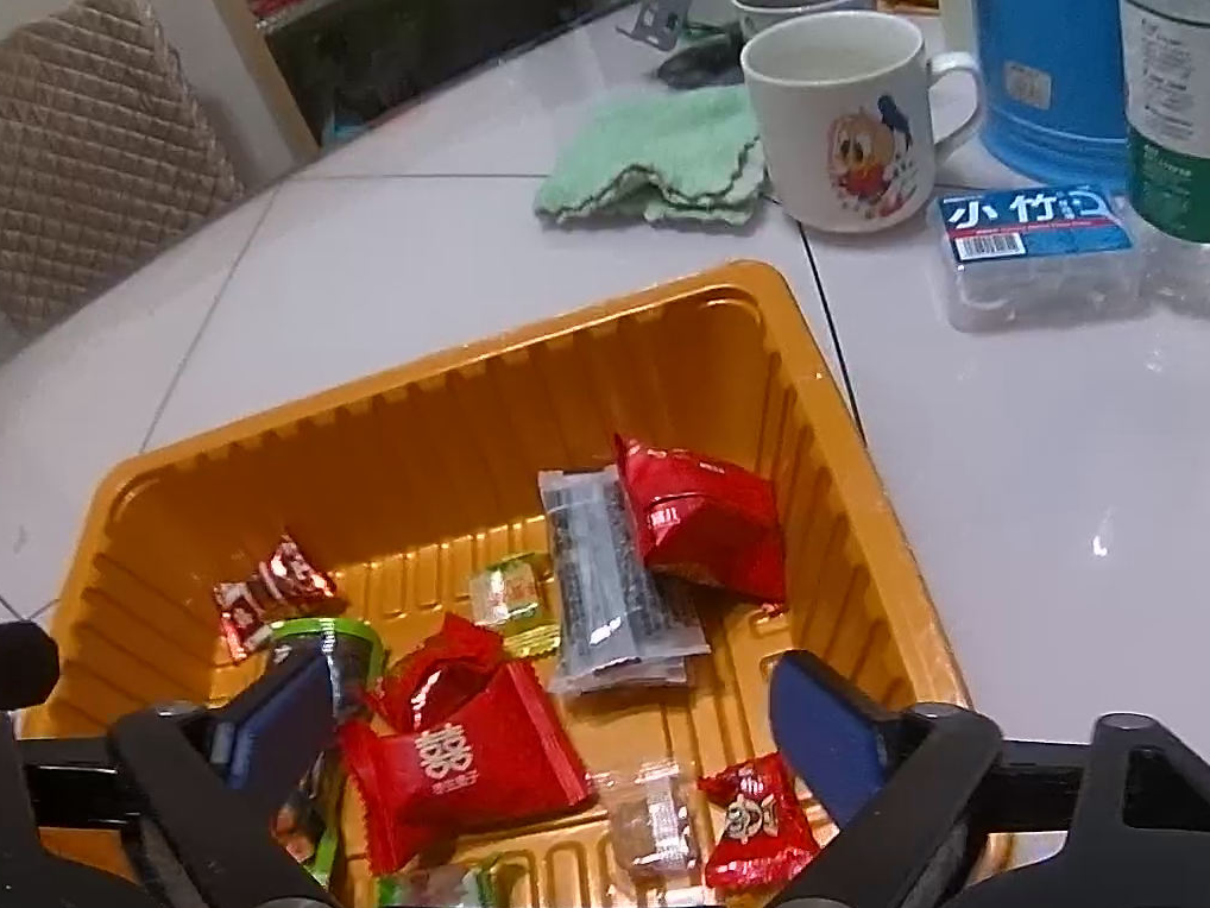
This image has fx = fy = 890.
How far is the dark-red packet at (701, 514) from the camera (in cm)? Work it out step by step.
Real size ~ 3.7 cm
Opposite edges: (683, 578), (717, 459)
Size in the image = sqrt((717 - 683)**2 + (578 - 459)**2) = 124 px
Depth = focal length * real size / size in the image = 890 * 3.7 / 124 = 26.6 cm
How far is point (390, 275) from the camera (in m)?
0.50
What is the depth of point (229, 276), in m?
0.58
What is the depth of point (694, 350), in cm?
29.9
